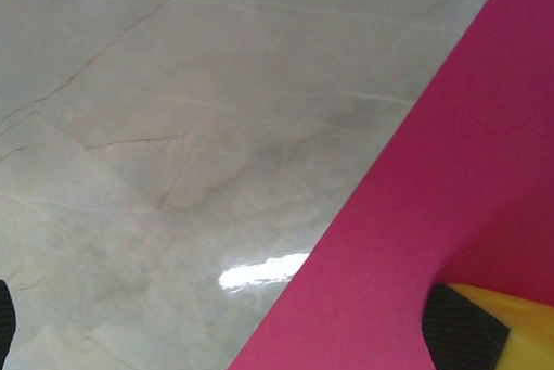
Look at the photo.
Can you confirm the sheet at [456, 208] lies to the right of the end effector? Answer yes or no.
yes
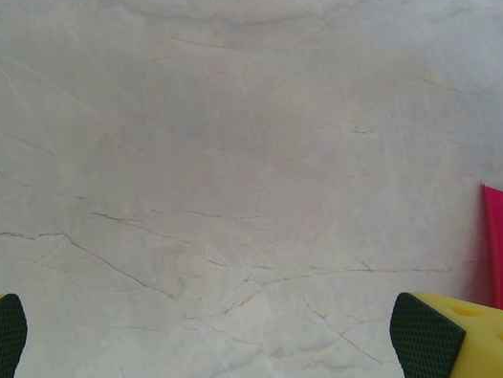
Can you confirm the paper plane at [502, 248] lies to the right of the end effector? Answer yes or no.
yes
